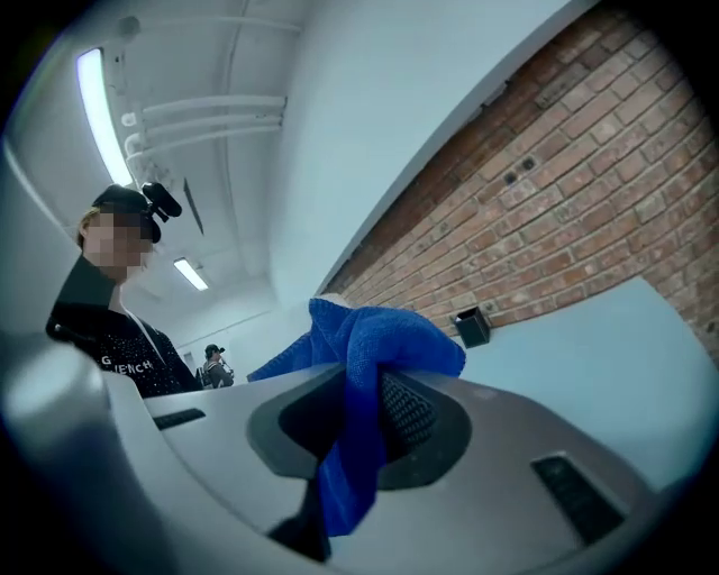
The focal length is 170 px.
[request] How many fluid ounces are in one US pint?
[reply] 16 fluid ounces
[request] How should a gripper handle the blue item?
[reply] Pinch a bunched-up part firmly and lift it slowly so it doesn't snag.
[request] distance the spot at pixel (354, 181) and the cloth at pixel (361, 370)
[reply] About 81.0 centimetres.
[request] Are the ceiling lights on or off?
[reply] They are on
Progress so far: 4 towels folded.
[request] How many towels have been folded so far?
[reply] 4 towels
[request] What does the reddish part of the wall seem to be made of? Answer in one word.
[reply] Brick
